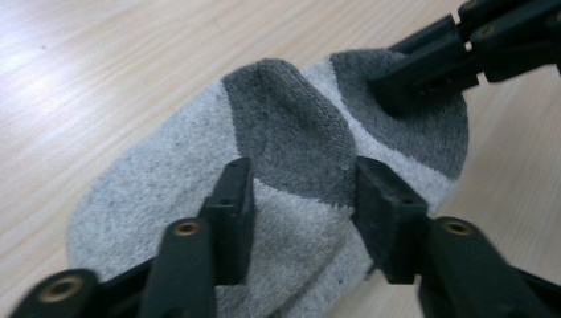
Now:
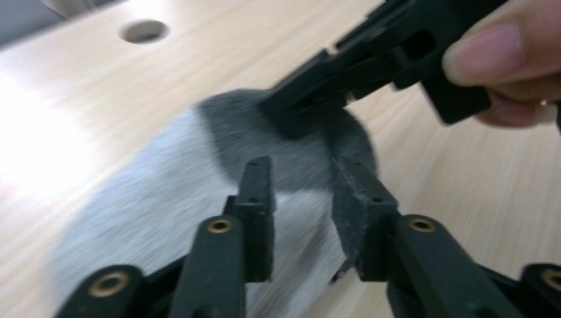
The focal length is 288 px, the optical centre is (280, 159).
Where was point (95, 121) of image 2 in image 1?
[118, 62]
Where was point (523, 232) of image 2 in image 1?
out of view
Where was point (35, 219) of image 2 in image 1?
[61, 169]
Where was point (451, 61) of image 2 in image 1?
out of view
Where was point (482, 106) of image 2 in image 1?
moved
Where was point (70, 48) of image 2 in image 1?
out of view
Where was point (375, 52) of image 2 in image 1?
moved
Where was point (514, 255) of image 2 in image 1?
out of view
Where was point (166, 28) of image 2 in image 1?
out of view
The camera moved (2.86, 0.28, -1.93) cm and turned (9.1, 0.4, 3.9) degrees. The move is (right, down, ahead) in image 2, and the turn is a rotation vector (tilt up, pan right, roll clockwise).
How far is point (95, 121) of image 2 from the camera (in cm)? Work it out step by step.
Match in image 1: (118, 62)
Lens distortion: small
Corrected for the turn = (118, 62) rotated by (-9.1, -0.4, -3.9) degrees = (117, 121)
Shift in x = 117 - 95 = 22 px
Pixels from centre = 117 - 280 = -163 px
Depth = (focal length · move right - pixels from centre · move ahead) / shift = (288 · 2.86 - (-163) · (-1.93)) / 22 = (823.68 - 314.59) / 22 = 509.09 / 22 = 23.1 cm
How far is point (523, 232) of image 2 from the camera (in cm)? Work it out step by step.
Match in image 1: out of view, so can't triangulate
Depth ≈ 19.2 cm
